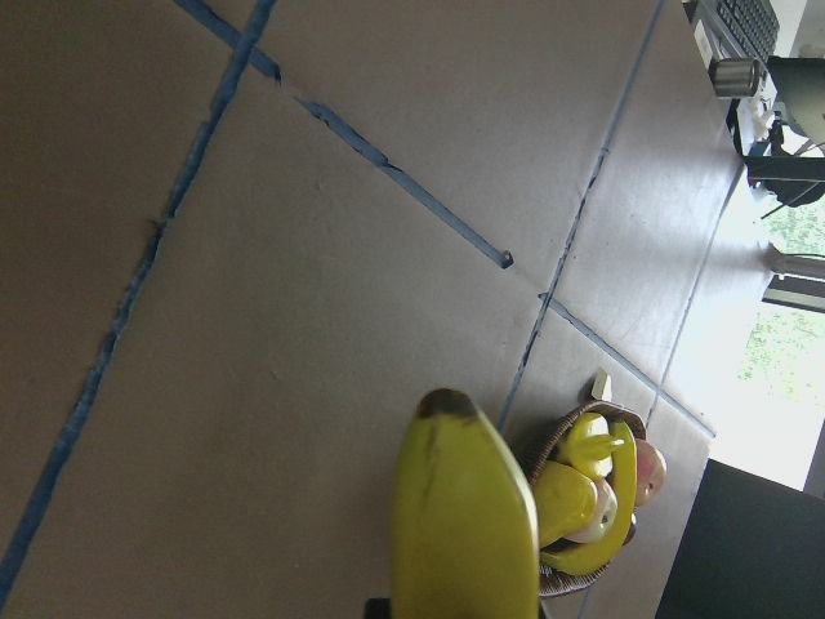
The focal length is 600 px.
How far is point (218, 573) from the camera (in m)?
0.392
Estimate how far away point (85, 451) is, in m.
0.314
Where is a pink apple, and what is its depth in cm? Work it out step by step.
Location: (651, 467)
Endpoints: (650, 444), (650, 499)
Span in pixels = 499 - 444 = 55 px
Real span ≈ 6.9 cm
Distance from the camera = focal length × real span / span in pixels = 600 × 6.9 / 55 = 75.3 cm
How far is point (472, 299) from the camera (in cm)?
53.0
